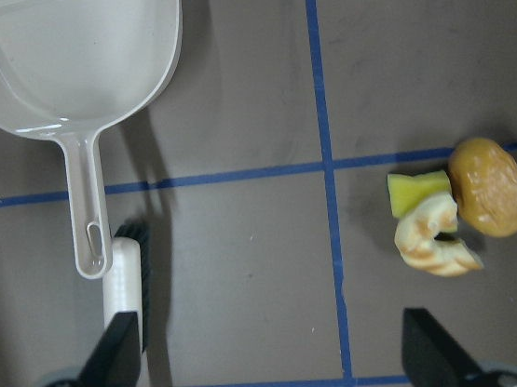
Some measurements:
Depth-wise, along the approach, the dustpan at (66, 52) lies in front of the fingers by 29.9 cm.
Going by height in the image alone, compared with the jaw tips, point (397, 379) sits lower.
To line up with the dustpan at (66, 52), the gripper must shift left.
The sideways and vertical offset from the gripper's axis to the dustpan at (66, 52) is 19.1 cm to the left and 14.3 cm up.
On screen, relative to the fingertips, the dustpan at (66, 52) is higher.
